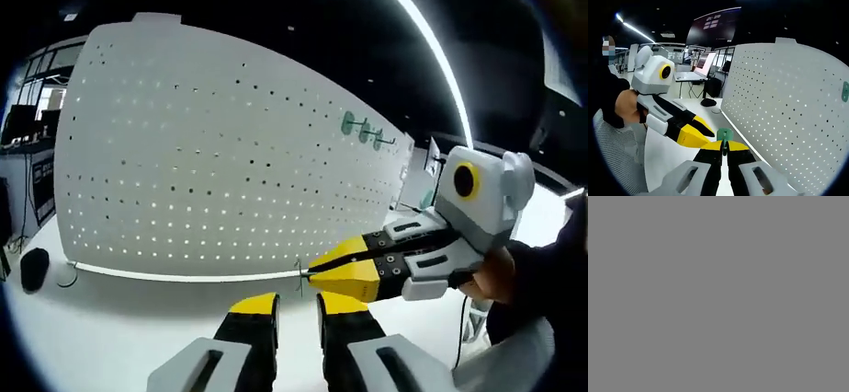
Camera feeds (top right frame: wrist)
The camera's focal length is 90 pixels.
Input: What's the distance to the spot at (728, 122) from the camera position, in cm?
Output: approx. 40.5 cm
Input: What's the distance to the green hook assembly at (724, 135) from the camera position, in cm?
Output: approx. 12.3 cm
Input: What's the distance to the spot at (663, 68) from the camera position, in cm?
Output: approx. 10.2 cm
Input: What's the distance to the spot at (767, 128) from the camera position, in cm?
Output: approx. 23.1 cm
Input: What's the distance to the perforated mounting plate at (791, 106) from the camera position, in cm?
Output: approx. 16.9 cm
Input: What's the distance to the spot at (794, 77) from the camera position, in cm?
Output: approx. 15.7 cm
